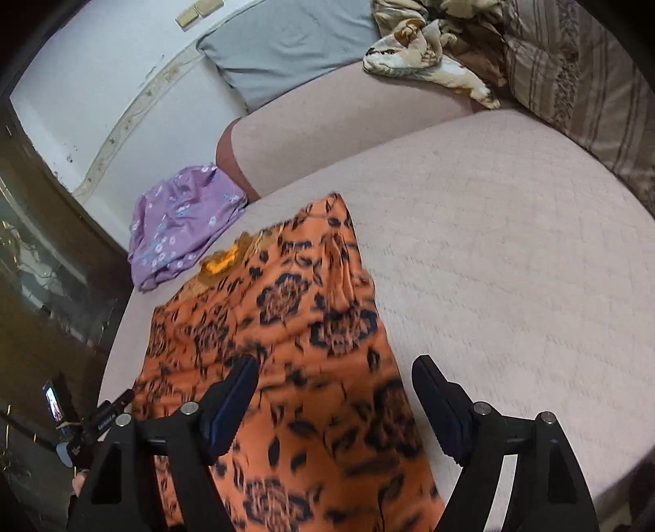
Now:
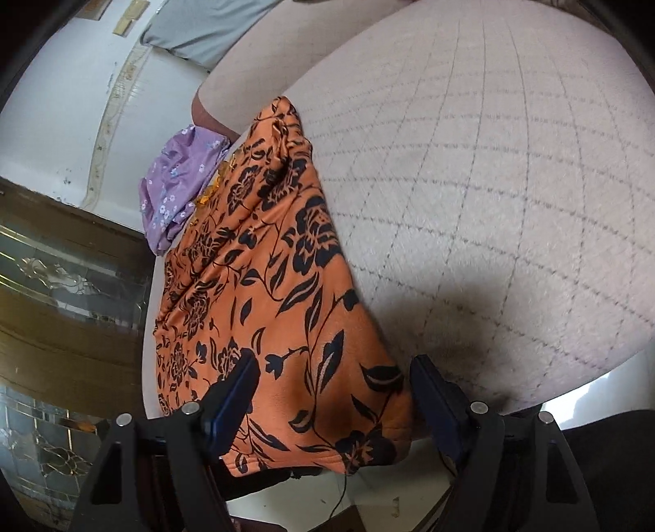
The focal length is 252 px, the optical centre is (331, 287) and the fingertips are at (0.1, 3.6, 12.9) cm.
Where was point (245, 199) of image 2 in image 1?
[289, 320]
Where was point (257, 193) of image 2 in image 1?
[307, 323]
